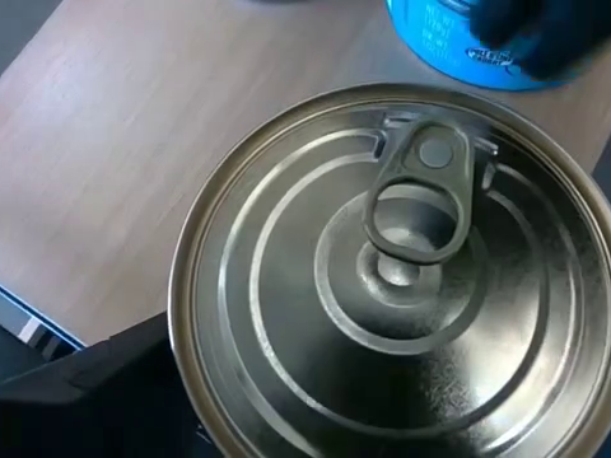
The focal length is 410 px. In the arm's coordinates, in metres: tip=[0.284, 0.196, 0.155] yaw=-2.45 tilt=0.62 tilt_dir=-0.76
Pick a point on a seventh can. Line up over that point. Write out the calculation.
Seventh can: pixel (405, 275)
Where the gripper would land: (389, 304)
Offset right in the picture ≈ 0.003 m
Offset up in the picture ≈ 0.002 m
Picture right, in the arm's axes = (cos(yaw), sin(yaw)) = (cos(-2.45), sin(-2.45)) = (-0.770, -0.638)
Picture up, in the arm's axes = (-sin(yaw), cos(yaw)) = (0.638, -0.770)
Move = offset right × picture right + offset up × picture up = 0.003 × (-0.770, -0.638) + 0.002 × (0.638, -0.770) = (-0.001, -0.003) m
Goal = tip + move = (0.284, 0.196) + (-0.001, -0.003) = (0.283, 0.193) m
Length of the move = √((-0.001)² + (-0.003)²) = 0.003 m
Lined up before the move (within 0.02 m)? 0.003 < 0.02, so yes
